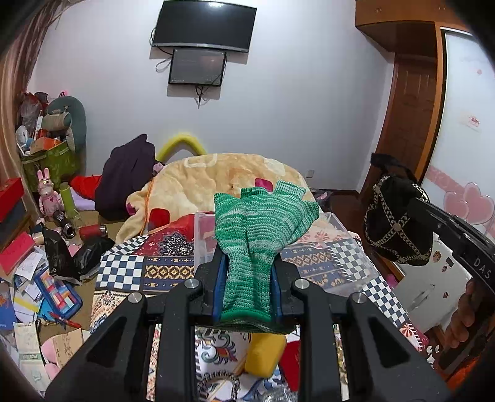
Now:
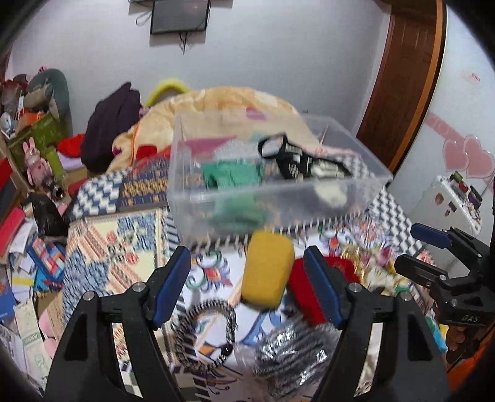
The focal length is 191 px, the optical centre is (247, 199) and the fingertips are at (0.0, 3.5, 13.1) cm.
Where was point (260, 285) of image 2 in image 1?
[258, 365]
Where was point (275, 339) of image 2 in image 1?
[266, 398]
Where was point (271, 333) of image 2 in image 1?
[263, 394]
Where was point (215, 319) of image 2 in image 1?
[223, 383]
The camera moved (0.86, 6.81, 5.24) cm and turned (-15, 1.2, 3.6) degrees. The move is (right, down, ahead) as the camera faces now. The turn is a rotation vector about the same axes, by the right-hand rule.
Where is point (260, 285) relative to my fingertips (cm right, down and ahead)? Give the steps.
Match in image 1: (258, 365)
Lens distortion: too large to triangulate
Depth by eye ≈ 13.6 cm
Right of the camera ≈ 1.0 cm
Down from the camera ≈ 6.6 cm
Offset = (right, down, depth) - fingertips = (1.0, 6.6, 13.6) - (0.0, 3.5, 13.1) = (1.0, 3.1, 0.5) cm
Between the fingers? no
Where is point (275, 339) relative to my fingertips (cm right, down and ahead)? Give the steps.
Match in image 1: (266, 398)
Lens distortion: too large to triangulate
Depth by eye ≈ 11.2 cm
Right of the camera ≈ 2.1 cm
Down from the camera ≈ 10.3 cm
Offset = (right, down, depth) - fingertips = (2.1, 10.3, 11.2) - (0.0, 3.5, 13.1) = (2.1, 6.8, -1.9) cm
Between the fingers? no
